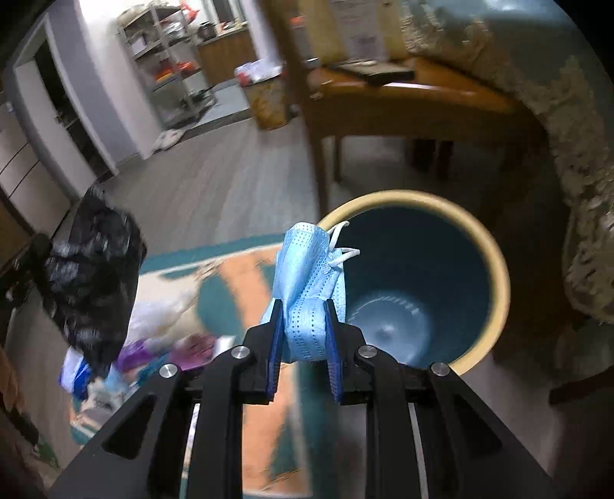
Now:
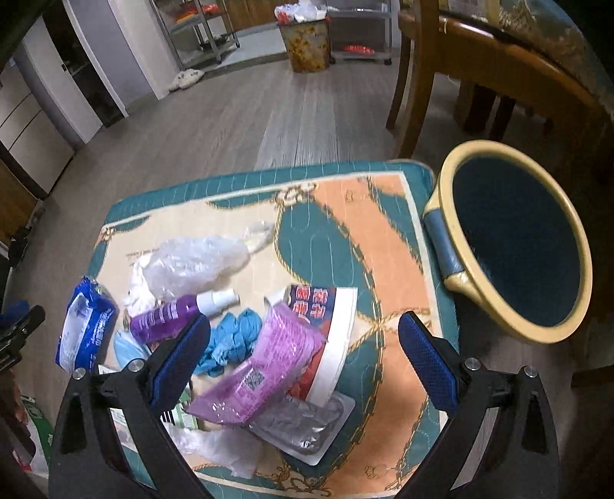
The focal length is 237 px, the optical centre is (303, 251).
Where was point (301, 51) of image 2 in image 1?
[261, 110]
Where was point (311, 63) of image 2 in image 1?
[270, 121]
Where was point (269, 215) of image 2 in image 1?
[191, 285]
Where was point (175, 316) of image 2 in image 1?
[133, 351]
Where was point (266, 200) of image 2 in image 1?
[191, 274]
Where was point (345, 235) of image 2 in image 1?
[235, 299]
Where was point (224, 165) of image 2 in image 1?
[194, 228]
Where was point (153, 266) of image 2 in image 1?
hidden
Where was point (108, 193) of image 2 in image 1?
hidden
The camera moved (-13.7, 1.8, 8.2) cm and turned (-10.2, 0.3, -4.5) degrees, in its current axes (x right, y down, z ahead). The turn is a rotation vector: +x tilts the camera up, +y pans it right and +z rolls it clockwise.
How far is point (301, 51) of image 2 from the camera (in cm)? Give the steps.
In image 1: (261, 110)
Lens distortion: too large to triangulate
Depth by eye ≈ 81.3 cm
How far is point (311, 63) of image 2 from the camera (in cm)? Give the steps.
In image 1: (270, 121)
Lens distortion: too large to triangulate
Depth by eye ≈ 87.7 cm
